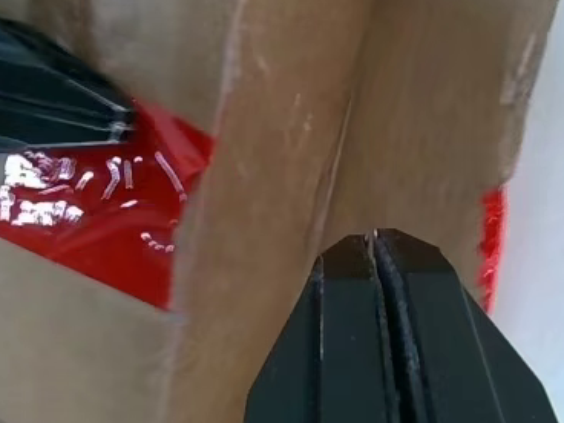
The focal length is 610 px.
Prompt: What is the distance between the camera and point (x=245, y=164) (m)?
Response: I'd say 0.121 m.

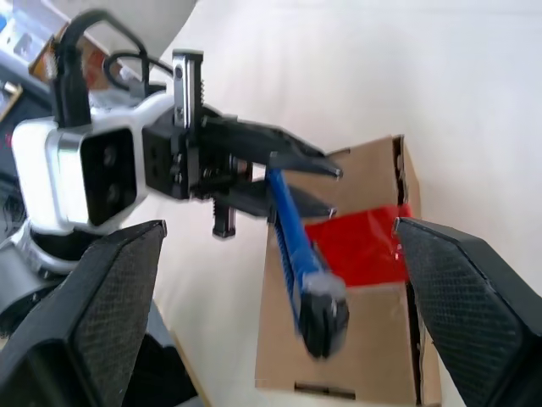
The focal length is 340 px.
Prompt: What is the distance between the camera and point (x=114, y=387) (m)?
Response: I'd say 0.066 m.

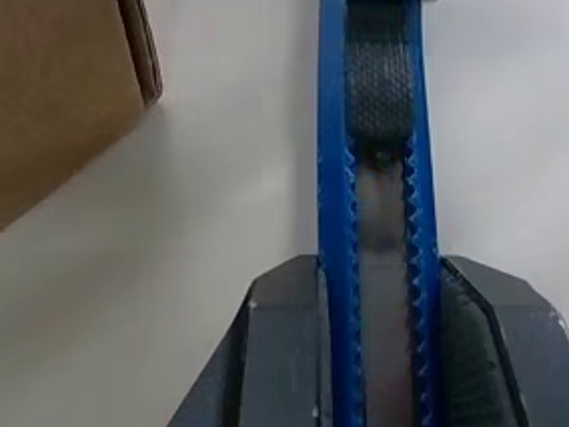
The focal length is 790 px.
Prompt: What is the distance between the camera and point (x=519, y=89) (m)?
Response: I'd say 0.141 m.

